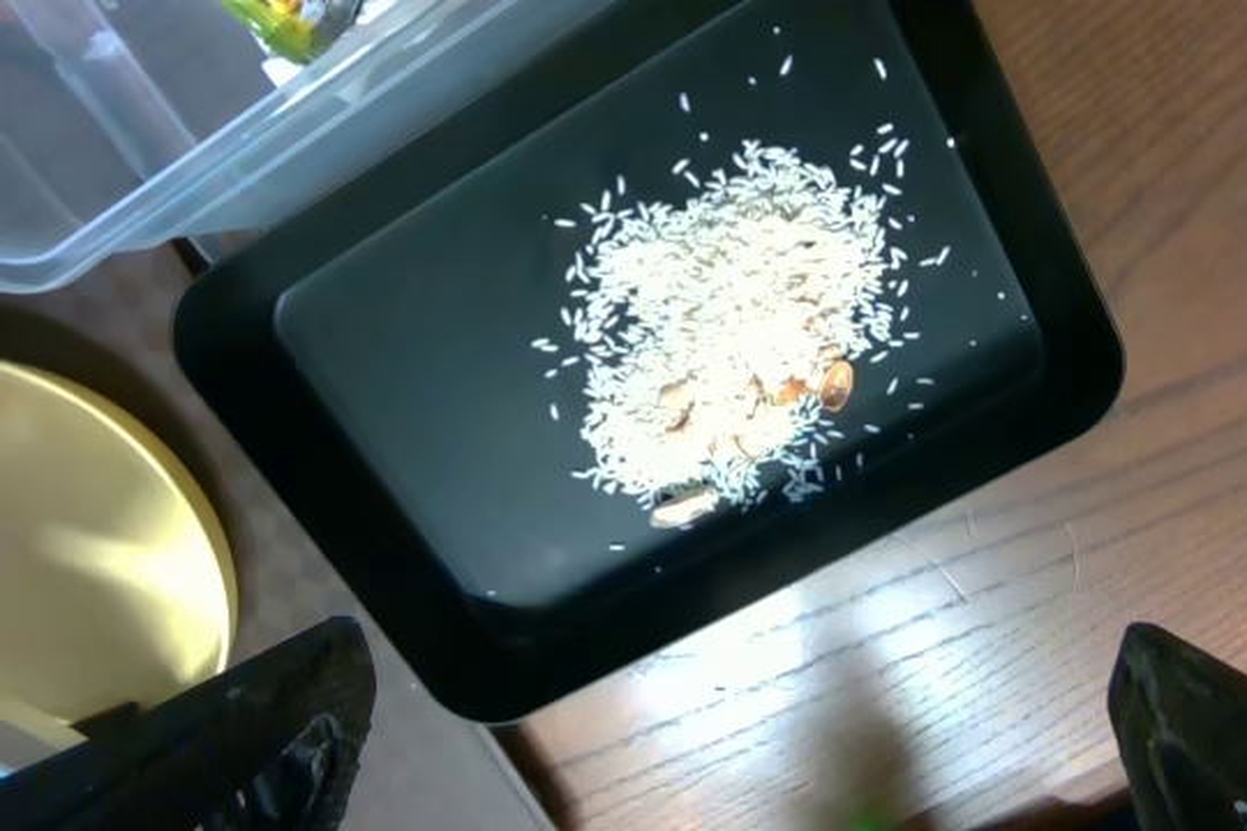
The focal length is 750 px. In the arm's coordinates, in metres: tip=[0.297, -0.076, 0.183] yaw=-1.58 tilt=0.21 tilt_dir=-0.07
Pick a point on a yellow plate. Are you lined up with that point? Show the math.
Yellow plate: pixel (116, 555)
Spot straight below the gripper: (728, 394)
Gap right in the picture ≈ -0.246 m
Gap up in the picture ≈ -0.068 m
Picture right, in the arm's axes = (cos(yaw), sin(yaw)) = (cos(-1.58), sin(-1.58)) = (-0.009, -1.000)
Picture up, in the arm's axes = (-sin(yaw), cos(yaw)) = (1.000, -0.009)
Move = gap right × picture right + gap up × picture up = -0.246 × (-0.009, -1.000) + (-0.068) × (1.000, -0.009) = (-0.066, 0.247) m
New position = tip + move = (0.297, -0.076) + (-0.066, 0.247) = (0.231, 0.171) m
Length of the move = √((-0.066)² + 0.247²) = 0.256 m
Lined up (within 0.02 m)? 0.256 ≥ 0.02, so no
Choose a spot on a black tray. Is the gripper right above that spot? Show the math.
Black tray: pixel (356, 331)
Spot straight below the gripper: (728, 394)
Gap right in the picture ≈ -0.138 m
Gap up in the picture ≈ 0.023 m
Picture right, in the arm's axes = (cos(yaw), sin(yaw)) = (cos(-1.58), sin(-1.58)) = (-0.009, -1.000)
Picture up, in the arm's axes = (-sin(yaw), cos(yaw)) = (1.000, -0.009)
Move = gap right × picture right + gap up × picture up = -0.138 × (-0.009, -1.000) + 0.023 × (1.000, -0.009) = (0.024, 0.138) m
New position = tip + move = (0.297, -0.076) + (0.024, 0.138) = (0.321, 0.062) m
Length of the move = √(0.024² + 0.138²) = 0.140 m
Lined up (within 0.02 m)? 0.140 ≥ 0.02, so no
